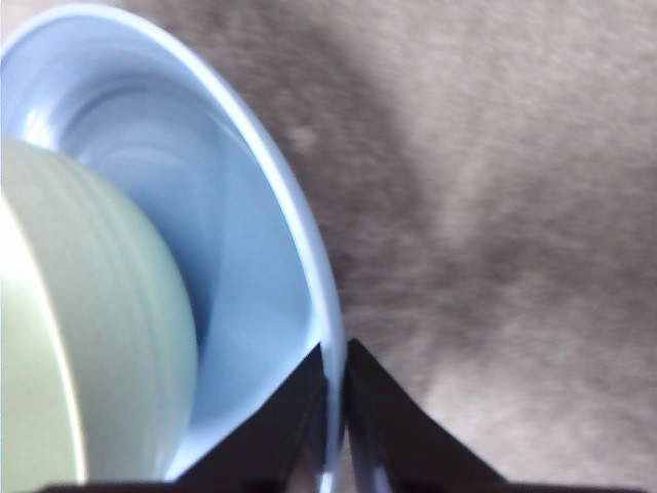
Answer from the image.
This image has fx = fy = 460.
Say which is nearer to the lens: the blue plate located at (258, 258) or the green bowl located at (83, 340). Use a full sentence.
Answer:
Of the green bowl located at (83, 340) and the blue plate located at (258, 258), the one nearer the lens is the green bowl.
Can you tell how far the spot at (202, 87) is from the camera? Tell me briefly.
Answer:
Measured from the camera, the spot at (202, 87) is 127mm away.
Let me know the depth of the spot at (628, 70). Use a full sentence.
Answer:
The distance between the lens and the spot at (628, 70) is 92mm.
